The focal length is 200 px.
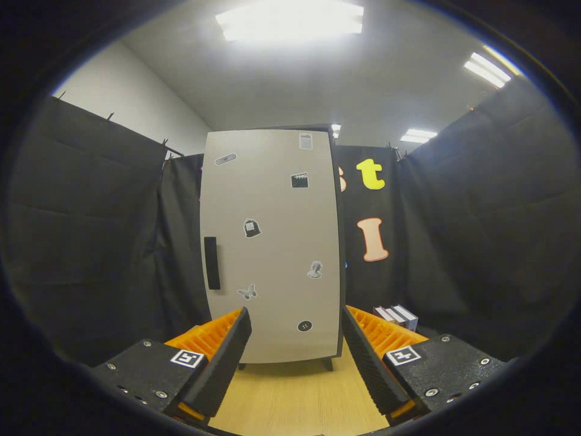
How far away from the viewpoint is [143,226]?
95.3 cm

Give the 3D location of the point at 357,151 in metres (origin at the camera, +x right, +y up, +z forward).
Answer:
(0.512, 0.597, 1.388)

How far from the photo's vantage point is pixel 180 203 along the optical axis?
1.084 metres

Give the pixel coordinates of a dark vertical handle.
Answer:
(212, 263)

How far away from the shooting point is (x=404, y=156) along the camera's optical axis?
1.243m

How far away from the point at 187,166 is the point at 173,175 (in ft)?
0.406

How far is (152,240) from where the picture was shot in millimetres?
996

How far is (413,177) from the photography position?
1.155 meters

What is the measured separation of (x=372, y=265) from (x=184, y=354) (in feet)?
4.144

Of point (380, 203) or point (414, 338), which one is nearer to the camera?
point (414, 338)

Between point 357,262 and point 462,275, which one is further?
point 357,262

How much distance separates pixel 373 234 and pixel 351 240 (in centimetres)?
15.7

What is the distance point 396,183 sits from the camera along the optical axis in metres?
1.285

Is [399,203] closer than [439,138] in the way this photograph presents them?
No

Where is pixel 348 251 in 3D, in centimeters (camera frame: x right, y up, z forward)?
(36.5, -24.2, 120.0)

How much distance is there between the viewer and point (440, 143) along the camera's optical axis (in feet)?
2.849

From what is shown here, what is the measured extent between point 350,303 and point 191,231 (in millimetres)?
1098

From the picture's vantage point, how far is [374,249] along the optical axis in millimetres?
1180

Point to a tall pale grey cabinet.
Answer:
[272, 242]
